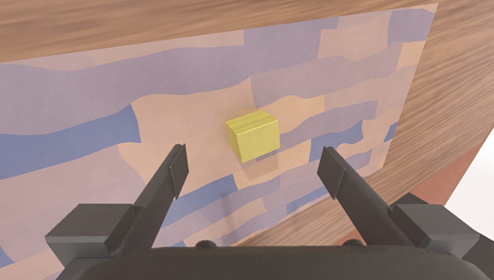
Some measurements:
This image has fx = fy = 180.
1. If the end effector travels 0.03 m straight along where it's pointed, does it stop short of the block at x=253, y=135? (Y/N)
Y.
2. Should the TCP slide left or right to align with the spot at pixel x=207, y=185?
Left.
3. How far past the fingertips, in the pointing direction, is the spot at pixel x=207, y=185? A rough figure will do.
Approx. 7 cm.
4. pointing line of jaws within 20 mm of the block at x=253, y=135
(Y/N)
Y.
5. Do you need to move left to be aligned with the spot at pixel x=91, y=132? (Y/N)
Y.
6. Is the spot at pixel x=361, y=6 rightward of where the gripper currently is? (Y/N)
Y.
